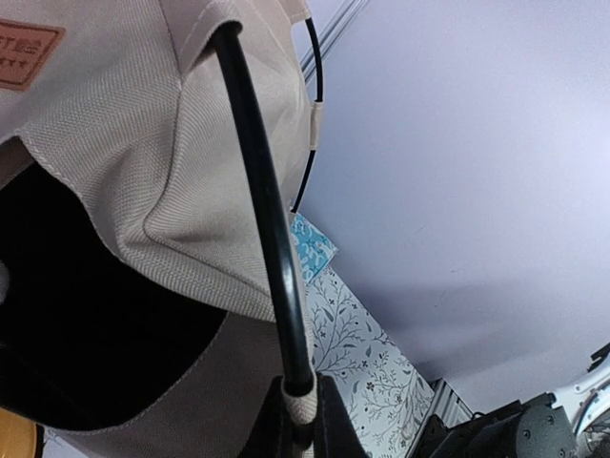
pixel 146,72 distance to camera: 7.9 centimeters
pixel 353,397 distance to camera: 49.6 centimeters
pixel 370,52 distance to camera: 60.4 centimeters
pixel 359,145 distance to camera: 67.1 centimeters
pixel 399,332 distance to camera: 70.5 centimeters
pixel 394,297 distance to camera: 69.7 centimeters
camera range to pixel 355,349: 58.0 centimeters
